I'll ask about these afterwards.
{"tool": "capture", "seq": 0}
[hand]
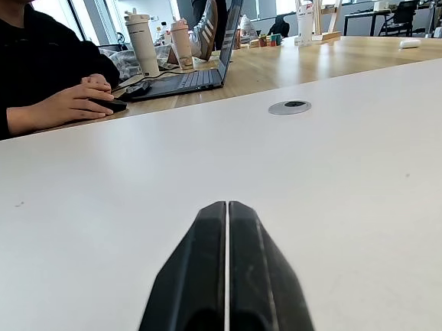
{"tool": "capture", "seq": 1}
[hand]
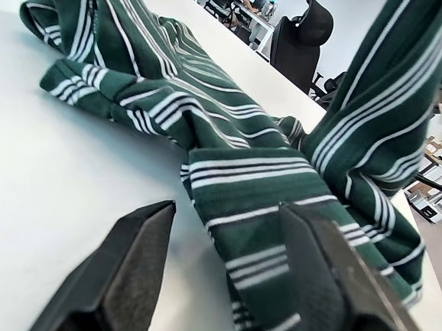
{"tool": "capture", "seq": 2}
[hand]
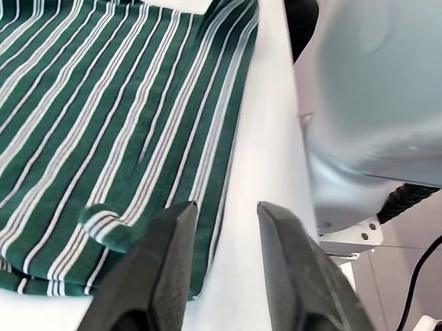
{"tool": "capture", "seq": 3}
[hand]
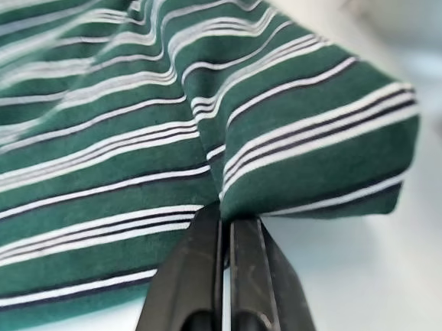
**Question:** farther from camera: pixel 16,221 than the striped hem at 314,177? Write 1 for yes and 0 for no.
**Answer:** 1

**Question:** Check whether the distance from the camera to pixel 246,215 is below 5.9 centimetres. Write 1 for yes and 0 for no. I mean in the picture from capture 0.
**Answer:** 0

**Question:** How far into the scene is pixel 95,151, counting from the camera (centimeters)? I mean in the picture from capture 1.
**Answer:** 13.0 centimetres

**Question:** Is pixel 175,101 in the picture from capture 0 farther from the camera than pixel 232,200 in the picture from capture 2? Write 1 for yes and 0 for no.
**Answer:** 1

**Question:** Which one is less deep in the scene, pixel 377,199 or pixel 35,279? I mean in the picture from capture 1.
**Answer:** pixel 35,279

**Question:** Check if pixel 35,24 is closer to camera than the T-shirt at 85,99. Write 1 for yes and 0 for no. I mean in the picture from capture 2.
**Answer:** 0

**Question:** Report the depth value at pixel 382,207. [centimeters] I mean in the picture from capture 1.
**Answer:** 14.5 centimetres

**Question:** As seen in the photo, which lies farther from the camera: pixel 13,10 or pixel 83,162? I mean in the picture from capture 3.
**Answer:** pixel 13,10

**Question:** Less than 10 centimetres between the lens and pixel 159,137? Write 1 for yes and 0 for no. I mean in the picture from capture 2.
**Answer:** 0

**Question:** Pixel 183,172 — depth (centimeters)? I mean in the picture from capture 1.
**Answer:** 12.7 centimetres

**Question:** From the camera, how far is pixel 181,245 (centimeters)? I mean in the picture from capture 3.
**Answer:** 6.6 centimetres

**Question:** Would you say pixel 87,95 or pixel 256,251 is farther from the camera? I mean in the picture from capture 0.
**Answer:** pixel 87,95

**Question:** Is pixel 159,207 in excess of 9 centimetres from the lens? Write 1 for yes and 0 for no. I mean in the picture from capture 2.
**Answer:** 1

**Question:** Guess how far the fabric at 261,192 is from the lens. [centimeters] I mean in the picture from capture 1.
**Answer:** 11.7 centimetres

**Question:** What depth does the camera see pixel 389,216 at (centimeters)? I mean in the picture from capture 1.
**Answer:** 14.3 centimetres

